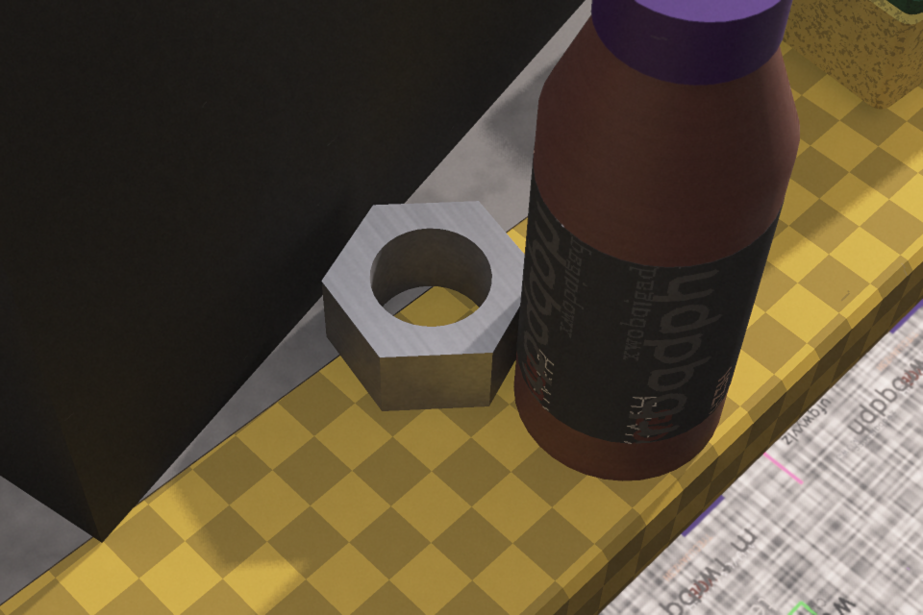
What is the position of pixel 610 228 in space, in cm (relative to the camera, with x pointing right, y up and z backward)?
(2.4, 1.3, -25.9)

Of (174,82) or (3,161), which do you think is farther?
(174,82)

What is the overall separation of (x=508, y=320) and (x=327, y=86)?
0.059 metres

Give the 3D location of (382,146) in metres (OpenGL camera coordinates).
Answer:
(-0.017, 0.034, -0.336)

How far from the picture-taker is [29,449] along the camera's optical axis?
295 mm

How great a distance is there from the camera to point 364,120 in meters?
0.323

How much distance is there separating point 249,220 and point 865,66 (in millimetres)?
158

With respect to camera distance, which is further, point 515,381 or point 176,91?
point 515,381

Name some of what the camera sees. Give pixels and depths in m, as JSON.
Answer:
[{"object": "nut", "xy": [420, 259], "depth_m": 0.341}]

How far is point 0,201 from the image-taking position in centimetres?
23.0

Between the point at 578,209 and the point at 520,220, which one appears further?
the point at 520,220

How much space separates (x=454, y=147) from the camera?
37.2 centimetres

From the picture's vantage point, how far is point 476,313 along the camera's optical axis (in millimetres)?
320

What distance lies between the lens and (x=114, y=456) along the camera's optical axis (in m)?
0.299

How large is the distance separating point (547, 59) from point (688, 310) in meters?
0.131

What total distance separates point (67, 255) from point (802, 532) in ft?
3.443

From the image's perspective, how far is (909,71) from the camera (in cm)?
37.3

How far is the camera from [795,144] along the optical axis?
26.1 cm
